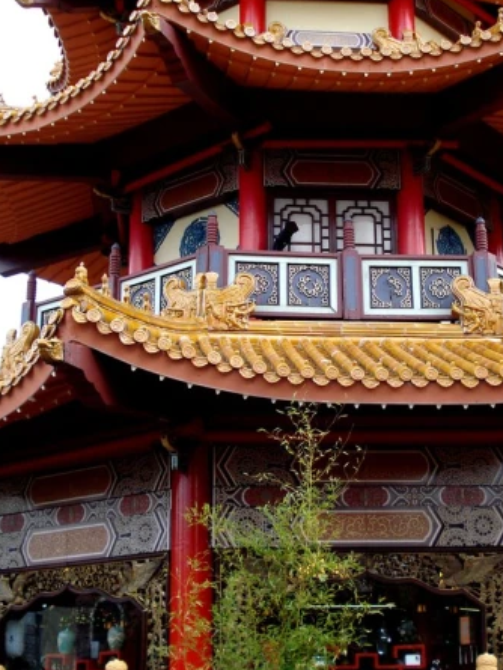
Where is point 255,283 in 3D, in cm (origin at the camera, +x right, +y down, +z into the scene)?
(4, -47, 1089)

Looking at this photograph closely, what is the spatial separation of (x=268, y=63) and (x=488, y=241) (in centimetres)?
369

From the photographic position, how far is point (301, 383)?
9209mm

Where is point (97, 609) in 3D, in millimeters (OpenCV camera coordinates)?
(-1903, 3385, 14732)

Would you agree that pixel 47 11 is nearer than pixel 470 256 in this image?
No

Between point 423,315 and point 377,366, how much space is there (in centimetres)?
185

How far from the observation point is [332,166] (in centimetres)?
1213

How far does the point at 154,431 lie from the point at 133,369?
4.10 ft

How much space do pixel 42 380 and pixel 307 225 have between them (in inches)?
151

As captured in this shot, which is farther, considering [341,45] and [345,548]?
[341,45]

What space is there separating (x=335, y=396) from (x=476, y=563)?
7.33 ft

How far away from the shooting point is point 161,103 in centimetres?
1203

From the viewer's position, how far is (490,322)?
35.3 ft

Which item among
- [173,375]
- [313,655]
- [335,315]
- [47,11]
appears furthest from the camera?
[47,11]

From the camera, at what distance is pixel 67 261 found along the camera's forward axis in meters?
16.0

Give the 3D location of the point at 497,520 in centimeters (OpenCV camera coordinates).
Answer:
(214, 161, 1022)

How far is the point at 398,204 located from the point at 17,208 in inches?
195

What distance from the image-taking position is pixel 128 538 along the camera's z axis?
10591mm

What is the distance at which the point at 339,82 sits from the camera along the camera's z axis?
11.1 meters

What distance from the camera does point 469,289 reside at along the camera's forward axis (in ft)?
35.8

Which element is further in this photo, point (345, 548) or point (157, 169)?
point (157, 169)

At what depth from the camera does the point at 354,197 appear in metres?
12.2

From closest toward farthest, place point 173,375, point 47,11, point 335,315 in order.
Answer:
1. point 173,375
2. point 335,315
3. point 47,11
